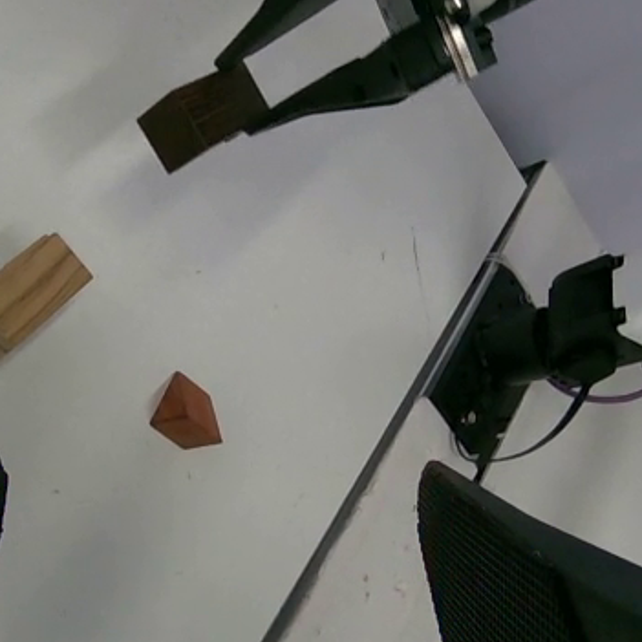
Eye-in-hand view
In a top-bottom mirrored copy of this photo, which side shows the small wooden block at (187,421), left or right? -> left
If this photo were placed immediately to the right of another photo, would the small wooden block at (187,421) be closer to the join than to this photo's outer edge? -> yes
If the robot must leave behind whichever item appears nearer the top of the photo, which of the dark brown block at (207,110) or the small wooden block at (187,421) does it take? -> the small wooden block
